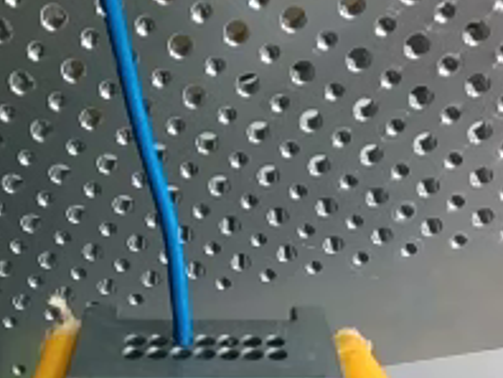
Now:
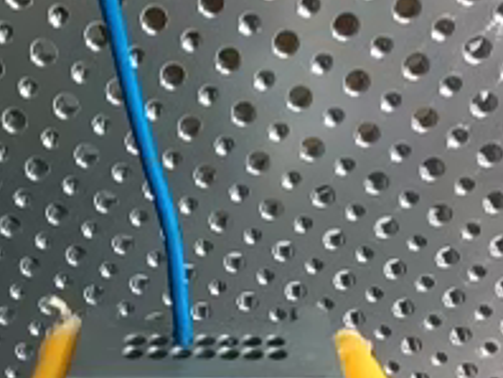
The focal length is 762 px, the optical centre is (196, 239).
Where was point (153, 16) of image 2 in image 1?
out of view
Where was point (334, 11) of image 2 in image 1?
out of view
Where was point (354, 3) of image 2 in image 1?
out of view
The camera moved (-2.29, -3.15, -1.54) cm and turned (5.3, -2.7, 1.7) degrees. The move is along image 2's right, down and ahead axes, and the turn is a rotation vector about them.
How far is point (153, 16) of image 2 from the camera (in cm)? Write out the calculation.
Same point in image 1: out of view, so can't triangulate
Estimated depth ~ 25.7 cm
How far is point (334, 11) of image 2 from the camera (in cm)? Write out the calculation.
Same point in image 1: out of view, so can't triangulate
Estimated depth ~ 25.1 cm
